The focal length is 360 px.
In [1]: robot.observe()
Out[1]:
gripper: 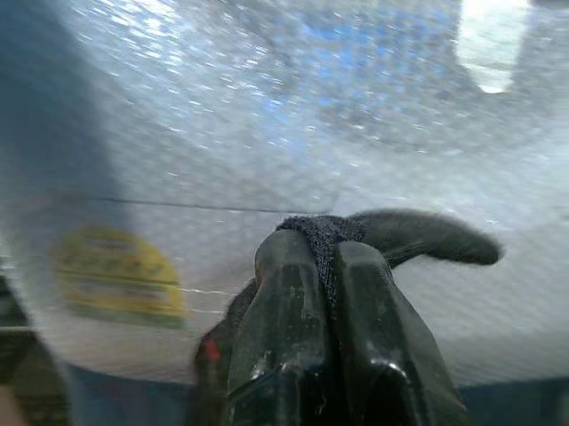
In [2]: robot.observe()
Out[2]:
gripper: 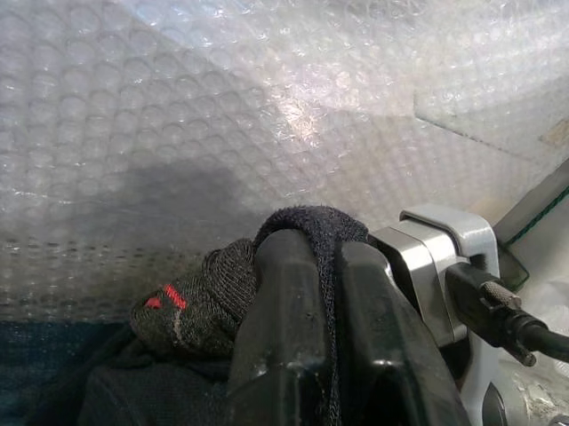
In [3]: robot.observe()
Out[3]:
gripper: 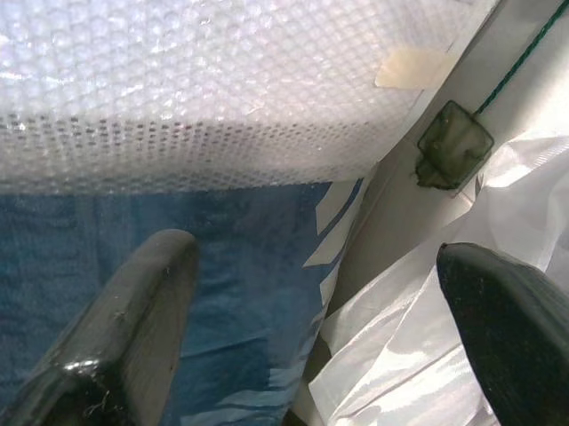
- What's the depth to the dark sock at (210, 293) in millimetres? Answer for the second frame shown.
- About 108 millimetres from the camera.
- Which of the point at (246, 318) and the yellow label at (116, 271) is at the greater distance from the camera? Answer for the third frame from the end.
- The yellow label at (116, 271) lies farther out.
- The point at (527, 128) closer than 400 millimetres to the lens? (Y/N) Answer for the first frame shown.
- Y.
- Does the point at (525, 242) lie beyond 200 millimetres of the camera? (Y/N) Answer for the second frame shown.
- Y.
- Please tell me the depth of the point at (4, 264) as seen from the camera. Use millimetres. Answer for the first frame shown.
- Maybe 218 millimetres.
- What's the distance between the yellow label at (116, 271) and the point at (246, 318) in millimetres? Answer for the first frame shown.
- roughly 178 millimetres
